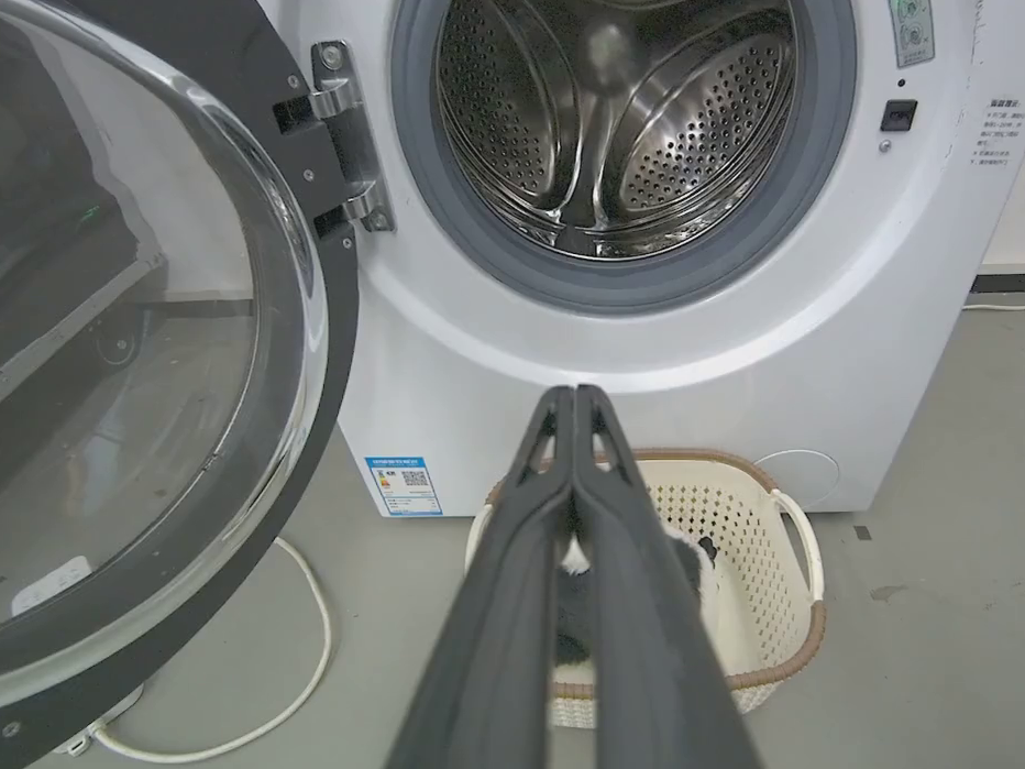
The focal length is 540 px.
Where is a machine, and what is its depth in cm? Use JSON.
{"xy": [517, 237], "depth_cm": 47.8}
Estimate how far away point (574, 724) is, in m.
0.474
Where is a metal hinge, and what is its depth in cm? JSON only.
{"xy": [335, 99], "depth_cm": 37.4}
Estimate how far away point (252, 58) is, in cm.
30.6
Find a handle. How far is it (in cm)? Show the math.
Location: (781, 497)
Endpoints: (783, 491), (823, 589)
Span in pixels = √((823 - 783)² + (589 - 491)²) = 106 px
True span ≈ 9.4 cm
Distance from the camera = focal length · true span / span in pixels = 540 · 9.4 / 106 = 47.9 cm
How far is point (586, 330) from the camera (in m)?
0.510
